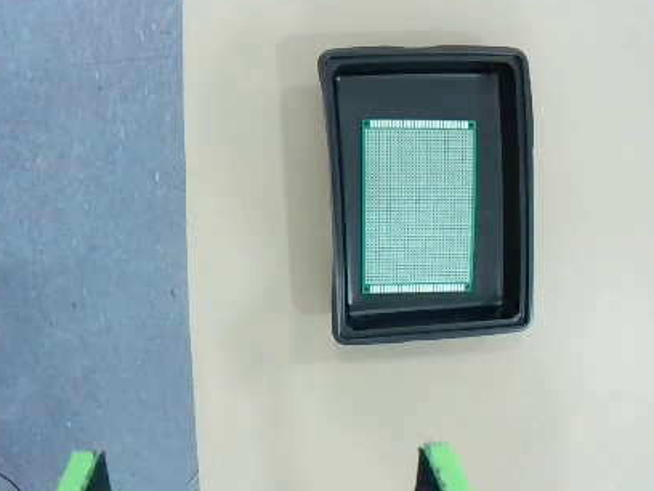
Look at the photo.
### Could you estimate how far the surface at 10,483 is from the camera, in cm?
Roughly 135.2 centimeters

### distance from camera to the surface at 247,454, in cm?
Roughly 42.1 centimeters

### The surface at 520,135 is how far from the camera, in cm?
Roughly 36.7 centimeters

### I wonder if the surface at 71,124 is further away from the camera than the surface at 605,87. True or false?
True

### What's the distance to the surface at 518,201 from the camera position, in cm?
Roughly 37.5 centimeters

### Estimate depth: the surface at 286,340. (in cm)
Roughly 40.8 centimeters

### For the log: distance between the surface at 605,87 and the surface at 247,454, in cm?
Roughly 39.1 centimeters

